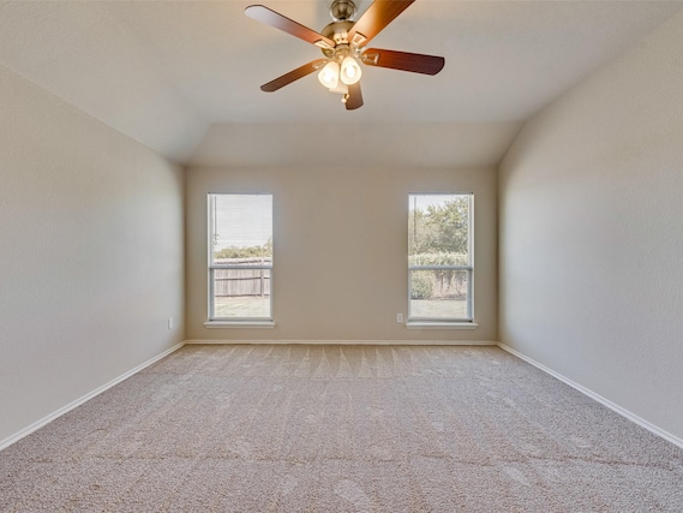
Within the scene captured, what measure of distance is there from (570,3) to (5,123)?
11.8 ft

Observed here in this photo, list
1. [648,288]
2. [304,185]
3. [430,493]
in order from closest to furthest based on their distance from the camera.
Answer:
[430,493], [648,288], [304,185]

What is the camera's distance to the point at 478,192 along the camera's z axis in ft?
13.1

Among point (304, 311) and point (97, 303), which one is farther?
point (304, 311)

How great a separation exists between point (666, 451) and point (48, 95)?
469 centimetres

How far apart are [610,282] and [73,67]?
4.25 meters

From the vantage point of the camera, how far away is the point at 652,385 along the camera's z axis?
208 centimetres

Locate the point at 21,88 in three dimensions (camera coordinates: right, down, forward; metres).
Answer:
(-2.10, -1.10, 1.94)

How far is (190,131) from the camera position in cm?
336

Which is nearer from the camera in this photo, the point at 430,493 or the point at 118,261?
the point at 430,493

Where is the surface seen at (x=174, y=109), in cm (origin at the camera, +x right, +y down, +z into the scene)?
(-165, -145, 297)

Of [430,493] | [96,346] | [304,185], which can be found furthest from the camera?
[304,185]

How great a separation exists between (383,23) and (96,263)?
2.83 m

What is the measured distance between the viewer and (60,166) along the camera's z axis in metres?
2.23

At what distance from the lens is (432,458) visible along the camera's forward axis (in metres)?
1.79

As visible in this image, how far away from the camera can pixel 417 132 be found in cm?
353

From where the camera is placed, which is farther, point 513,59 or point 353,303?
point 353,303

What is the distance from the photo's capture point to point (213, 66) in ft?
7.94

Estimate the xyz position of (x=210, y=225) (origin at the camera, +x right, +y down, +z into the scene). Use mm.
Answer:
(-1772, -421, 4056)

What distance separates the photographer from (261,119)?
3335 mm

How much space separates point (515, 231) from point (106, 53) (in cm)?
417

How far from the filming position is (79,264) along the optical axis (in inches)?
94.6

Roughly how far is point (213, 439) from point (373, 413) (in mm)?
1132
